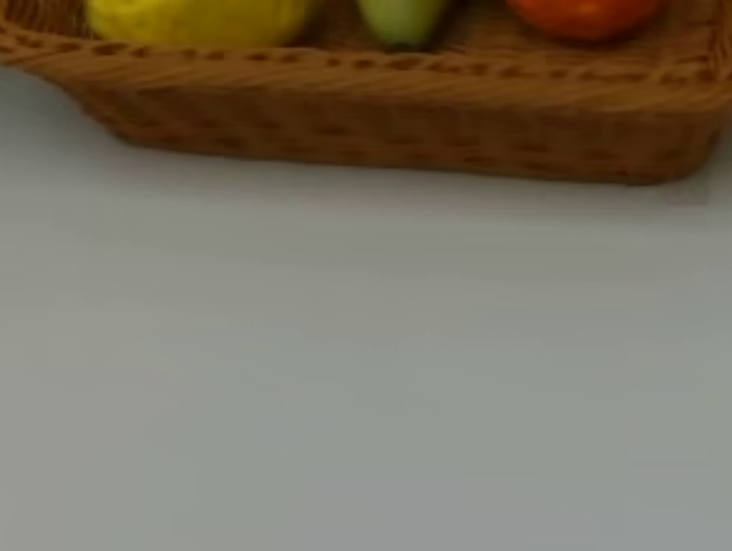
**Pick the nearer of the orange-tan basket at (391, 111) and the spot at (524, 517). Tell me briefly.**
It looks like the spot at (524, 517) is nearer.

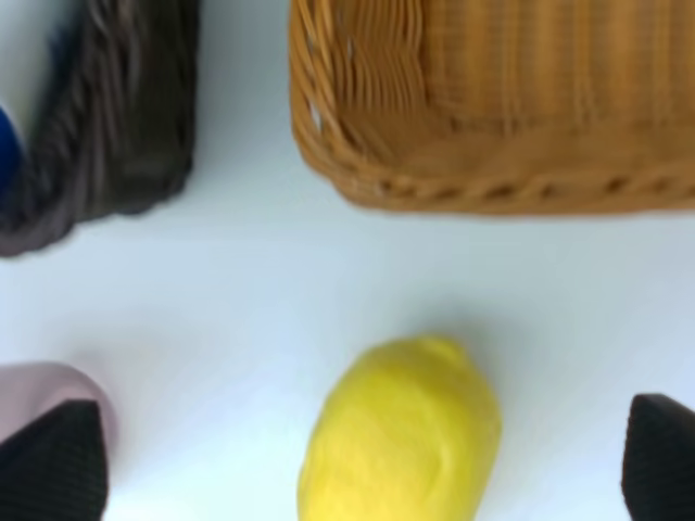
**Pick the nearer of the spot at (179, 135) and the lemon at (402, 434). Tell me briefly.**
It looks like the lemon at (402, 434) is nearer.

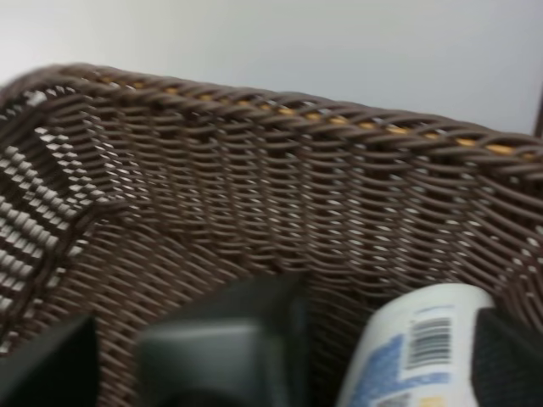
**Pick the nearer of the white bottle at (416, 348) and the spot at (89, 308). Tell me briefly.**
It looks like the white bottle at (416, 348) is nearer.

